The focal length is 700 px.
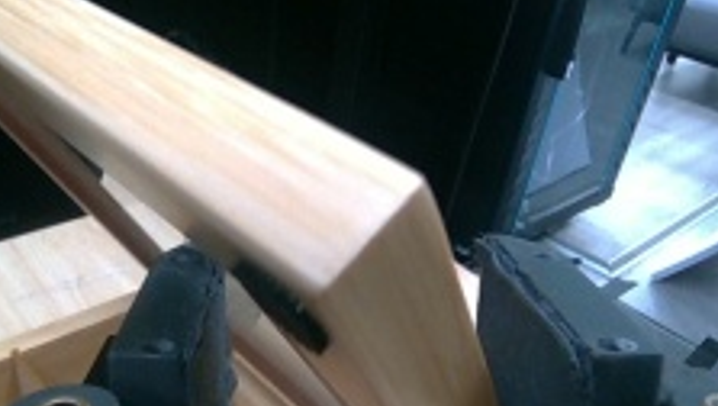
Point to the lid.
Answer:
(149, 107)

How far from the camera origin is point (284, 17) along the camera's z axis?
1.46 metres

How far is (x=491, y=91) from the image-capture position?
4.801ft

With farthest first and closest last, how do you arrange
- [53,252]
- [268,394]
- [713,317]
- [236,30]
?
1. [713,317]
2. [236,30]
3. [53,252]
4. [268,394]

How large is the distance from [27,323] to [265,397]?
0.709 ft

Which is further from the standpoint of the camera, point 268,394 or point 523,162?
point 523,162

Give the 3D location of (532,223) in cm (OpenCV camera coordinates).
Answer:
(46.1, 5.9, 192.7)

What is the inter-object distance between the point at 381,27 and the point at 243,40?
0.969 feet

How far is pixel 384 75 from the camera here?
5.103 ft

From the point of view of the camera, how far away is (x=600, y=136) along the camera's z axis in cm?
205.3

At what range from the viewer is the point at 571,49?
1443 mm

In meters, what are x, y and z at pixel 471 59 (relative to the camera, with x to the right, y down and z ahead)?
(0.218, -0.280, 1.425)

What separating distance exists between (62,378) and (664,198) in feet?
7.57

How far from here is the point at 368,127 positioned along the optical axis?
1.63 metres

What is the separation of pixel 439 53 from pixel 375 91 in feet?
0.62

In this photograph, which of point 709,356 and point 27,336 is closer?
point 27,336

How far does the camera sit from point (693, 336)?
1677 mm

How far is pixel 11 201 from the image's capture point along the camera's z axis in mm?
1286
